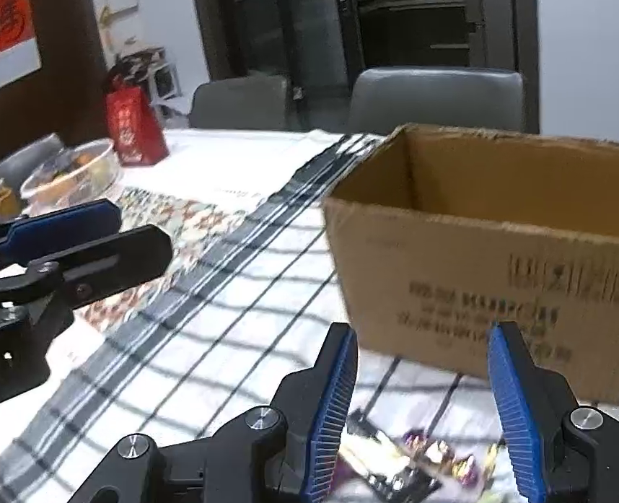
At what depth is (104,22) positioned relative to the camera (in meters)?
2.068

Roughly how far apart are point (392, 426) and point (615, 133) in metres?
1.330

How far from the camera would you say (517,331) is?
105 mm

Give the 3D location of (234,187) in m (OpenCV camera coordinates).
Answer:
(-0.132, -0.106, 0.758)

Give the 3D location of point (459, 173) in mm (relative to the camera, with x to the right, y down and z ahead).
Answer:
(135, -71, 384)

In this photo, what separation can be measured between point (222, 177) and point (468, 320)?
618 mm

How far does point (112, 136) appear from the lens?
1.003 metres

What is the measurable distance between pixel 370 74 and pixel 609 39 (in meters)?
0.815

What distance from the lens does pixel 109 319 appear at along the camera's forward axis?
0.523m

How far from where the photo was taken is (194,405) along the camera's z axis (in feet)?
1.250

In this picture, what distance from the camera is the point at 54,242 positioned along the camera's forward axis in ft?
0.550

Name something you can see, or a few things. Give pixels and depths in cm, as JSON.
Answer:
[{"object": "desk", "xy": [199, 338], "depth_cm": 45.4}]

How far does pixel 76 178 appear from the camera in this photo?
0.887 m

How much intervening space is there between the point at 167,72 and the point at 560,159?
2306mm

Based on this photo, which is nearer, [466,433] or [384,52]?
[466,433]

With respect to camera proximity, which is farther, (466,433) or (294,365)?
(294,365)

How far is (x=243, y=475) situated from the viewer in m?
0.068

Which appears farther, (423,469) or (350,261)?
(350,261)
